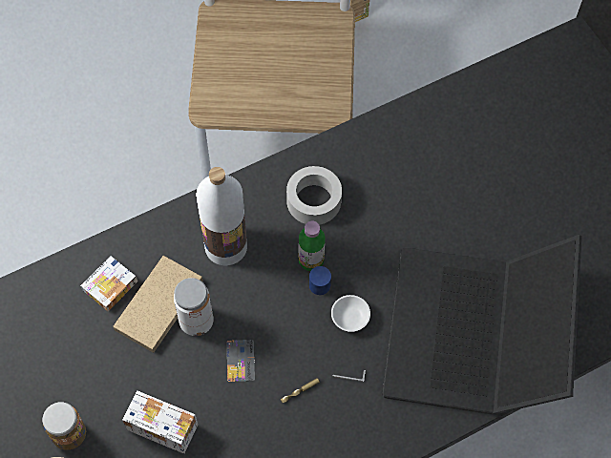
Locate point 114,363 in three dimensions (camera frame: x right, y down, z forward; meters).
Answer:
(-0.378, 0.265, 2.269)

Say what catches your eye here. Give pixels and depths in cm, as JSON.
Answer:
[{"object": "box", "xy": [109, 283], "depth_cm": 231.5}]

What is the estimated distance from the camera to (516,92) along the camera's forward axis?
2.557 m

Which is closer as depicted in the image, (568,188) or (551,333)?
(551,333)

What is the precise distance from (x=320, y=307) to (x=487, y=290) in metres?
0.341

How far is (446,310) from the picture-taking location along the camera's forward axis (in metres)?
2.310

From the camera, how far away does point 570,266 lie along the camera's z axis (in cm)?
219.1

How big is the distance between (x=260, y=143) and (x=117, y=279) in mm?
1310

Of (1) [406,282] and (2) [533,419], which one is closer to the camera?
(1) [406,282]

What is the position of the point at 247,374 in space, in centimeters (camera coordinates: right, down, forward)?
(-11.4, 28.7, 226.0)

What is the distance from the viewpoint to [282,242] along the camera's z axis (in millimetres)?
2388

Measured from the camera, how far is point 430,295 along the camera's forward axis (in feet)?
7.631

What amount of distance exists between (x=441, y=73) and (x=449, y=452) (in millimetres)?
1235

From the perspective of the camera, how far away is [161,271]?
2333 mm

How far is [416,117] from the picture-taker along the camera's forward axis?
2.525m

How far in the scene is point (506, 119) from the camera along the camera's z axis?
8.285 ft

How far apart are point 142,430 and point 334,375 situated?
15.25 inches

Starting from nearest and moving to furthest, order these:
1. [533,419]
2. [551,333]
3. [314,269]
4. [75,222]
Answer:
[551,333]
[314,269]
[533,419]
[75,222]
